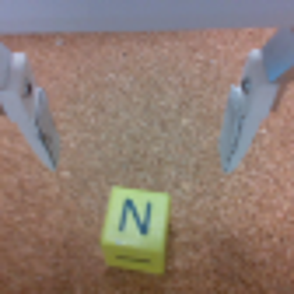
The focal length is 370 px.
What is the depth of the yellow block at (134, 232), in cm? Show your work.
Real size ≈ 4.7 cm
Endpoints: (130, 269), (140, 189)
Apparent size = √((140 − 130)² + (269 − 189)²) = 81 px
Depth = focal length × real size / apparent size = 370 × 4.7 / 81 = 21.5 cm
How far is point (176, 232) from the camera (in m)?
0.24
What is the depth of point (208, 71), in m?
0.32
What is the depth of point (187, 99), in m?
0.30
